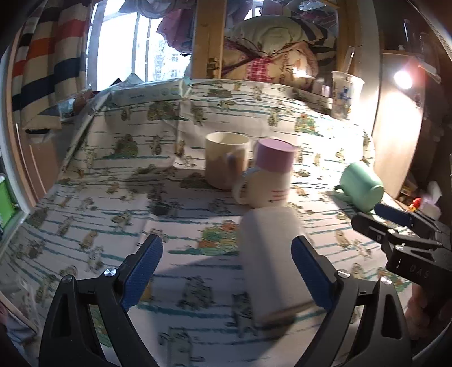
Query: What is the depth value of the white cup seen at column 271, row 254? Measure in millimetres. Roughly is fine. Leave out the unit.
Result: 132
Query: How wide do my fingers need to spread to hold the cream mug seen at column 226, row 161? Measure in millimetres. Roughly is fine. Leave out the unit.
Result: 75
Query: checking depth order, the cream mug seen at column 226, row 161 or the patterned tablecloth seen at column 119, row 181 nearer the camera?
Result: cream mug
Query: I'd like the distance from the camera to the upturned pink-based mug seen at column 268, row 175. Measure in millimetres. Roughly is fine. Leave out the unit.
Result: 253
